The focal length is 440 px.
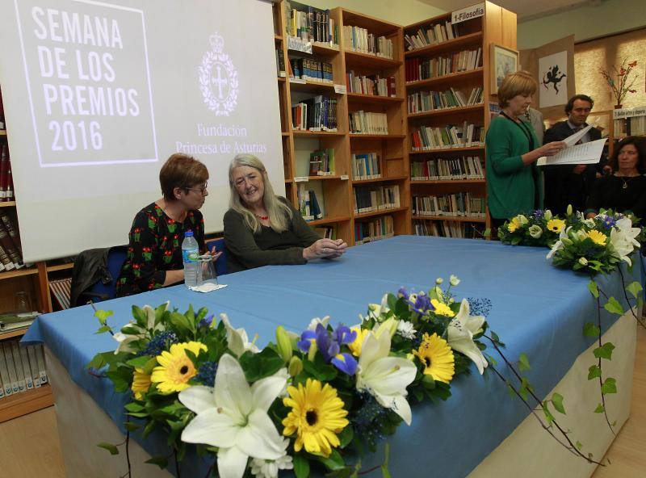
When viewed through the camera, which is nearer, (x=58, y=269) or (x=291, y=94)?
(x=58, y=269)

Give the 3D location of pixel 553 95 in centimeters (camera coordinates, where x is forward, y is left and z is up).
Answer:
(539, -281, 175)

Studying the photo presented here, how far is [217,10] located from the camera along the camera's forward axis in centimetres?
316

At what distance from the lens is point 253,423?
0.57 m

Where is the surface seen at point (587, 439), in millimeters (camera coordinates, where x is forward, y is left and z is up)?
(1479, -885, -671)

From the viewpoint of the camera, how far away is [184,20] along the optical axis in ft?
9.76

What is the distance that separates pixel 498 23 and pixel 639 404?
3.56 metres

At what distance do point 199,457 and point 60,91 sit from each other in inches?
98.7

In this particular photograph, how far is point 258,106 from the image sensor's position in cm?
344

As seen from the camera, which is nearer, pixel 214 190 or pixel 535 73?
pixel 214 190

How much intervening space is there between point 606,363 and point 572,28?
5.71 meters

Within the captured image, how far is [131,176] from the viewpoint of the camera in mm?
2773

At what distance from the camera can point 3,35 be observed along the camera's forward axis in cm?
226

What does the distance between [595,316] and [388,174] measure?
12.3 ft

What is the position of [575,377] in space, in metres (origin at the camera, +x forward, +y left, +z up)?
(1.33, -0.76, -0.42)

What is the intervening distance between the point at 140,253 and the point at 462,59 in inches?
146

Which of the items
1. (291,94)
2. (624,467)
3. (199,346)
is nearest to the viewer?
(199,346)

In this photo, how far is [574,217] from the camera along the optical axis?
1.84m

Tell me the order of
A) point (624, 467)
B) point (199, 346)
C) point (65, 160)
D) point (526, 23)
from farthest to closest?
point (526, 23)
point (65, 160)
point (624, 467)
point (199, 346)

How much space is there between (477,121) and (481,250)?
9.92ft

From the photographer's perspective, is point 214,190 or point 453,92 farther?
point 453,92

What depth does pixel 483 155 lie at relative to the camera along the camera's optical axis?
4.53m

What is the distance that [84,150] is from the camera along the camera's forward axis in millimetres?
2568
